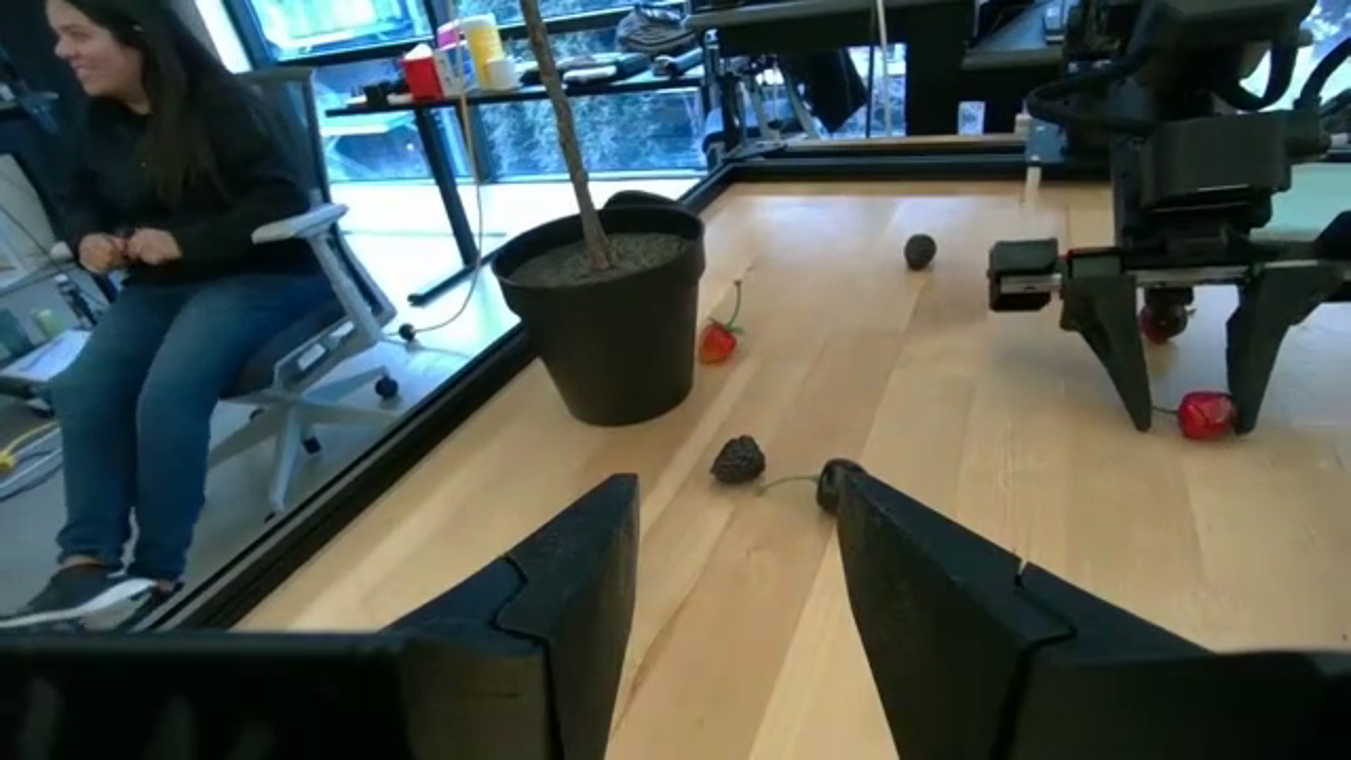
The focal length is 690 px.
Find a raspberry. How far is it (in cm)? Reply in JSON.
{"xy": [739, 465], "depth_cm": 33.0}
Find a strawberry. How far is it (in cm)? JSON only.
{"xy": [1208, 412], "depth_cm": 31.4}
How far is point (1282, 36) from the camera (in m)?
0.283
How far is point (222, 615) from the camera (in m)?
0.303
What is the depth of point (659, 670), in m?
0.255
